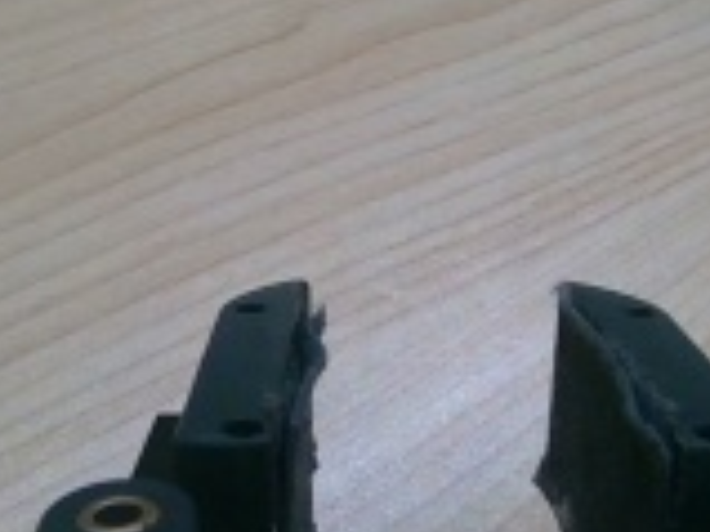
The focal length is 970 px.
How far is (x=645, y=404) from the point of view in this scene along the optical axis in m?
0.079

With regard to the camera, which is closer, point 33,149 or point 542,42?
point 33,149

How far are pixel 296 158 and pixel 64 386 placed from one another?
66mm

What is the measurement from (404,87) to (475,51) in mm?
23

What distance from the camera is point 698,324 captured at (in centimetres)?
16.6

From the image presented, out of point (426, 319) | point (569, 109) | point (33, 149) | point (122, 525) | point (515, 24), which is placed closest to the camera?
point (122, 525)

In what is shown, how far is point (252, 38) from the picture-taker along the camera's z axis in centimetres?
21.6

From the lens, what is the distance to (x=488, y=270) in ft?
0.561

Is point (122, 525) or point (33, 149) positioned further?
point (33, 149)

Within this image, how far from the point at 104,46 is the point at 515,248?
0.324ft

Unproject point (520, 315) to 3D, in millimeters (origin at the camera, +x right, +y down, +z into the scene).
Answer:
(28, 8, 164)

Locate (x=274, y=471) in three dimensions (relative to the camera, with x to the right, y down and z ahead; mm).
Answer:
(-6, 16, 74)

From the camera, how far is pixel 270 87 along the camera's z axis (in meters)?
0.204

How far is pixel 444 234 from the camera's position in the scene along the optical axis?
176mm

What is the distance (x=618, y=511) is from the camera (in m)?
0.082

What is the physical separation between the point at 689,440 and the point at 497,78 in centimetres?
15.2

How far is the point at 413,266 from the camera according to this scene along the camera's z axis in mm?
170

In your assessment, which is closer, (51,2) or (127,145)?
(127,145)

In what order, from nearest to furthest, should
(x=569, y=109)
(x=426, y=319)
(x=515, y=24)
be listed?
(x=426, y=319), (x=569, y=109), (x=515, y=24)

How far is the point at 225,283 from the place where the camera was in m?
0.163

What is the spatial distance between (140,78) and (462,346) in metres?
0.092

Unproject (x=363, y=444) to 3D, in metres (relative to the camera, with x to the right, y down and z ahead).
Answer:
(0.001, 0.027, 0.143)

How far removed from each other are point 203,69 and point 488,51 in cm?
6.4
